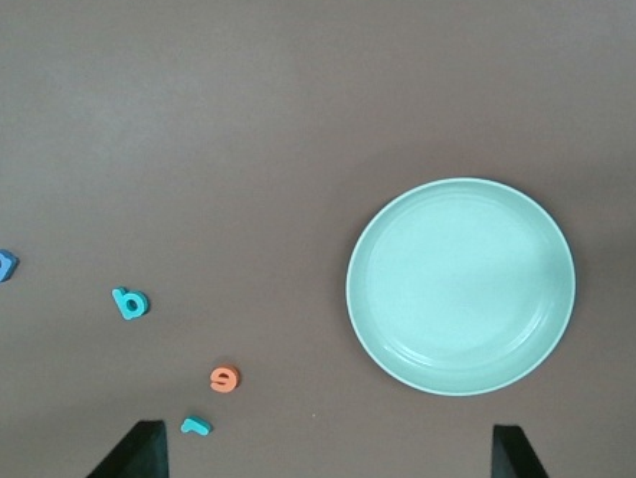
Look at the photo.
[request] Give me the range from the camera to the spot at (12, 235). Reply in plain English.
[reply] Looking through the camera, the spot at (12, 235) is about 0.546 meters away.
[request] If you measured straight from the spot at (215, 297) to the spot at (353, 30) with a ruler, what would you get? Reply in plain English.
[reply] The Euclidean distance from the spot at (215, 297) to the spot at (353, 30) measures 0.269 meters.
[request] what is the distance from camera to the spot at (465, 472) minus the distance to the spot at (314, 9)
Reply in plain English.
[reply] The depth gap between the spot at (314, 9) and the farther spot at (465, 472) is 0.075 meters.
